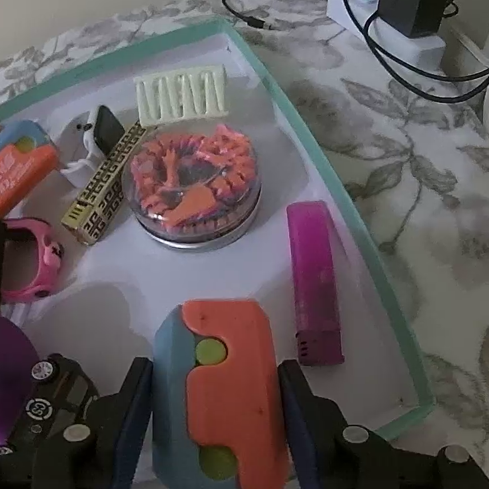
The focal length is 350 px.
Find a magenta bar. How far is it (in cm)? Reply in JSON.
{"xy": [313, 284], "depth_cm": 15.7}
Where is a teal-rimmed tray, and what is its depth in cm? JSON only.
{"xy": [320, 161], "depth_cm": 16.4}
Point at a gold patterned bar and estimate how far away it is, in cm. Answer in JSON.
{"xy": [105, 192], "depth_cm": 18.3}
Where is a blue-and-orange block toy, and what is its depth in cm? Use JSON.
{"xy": [222, 387], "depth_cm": 10.5}
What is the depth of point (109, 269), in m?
0.186
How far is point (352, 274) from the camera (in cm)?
16.2
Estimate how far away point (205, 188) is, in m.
0.160
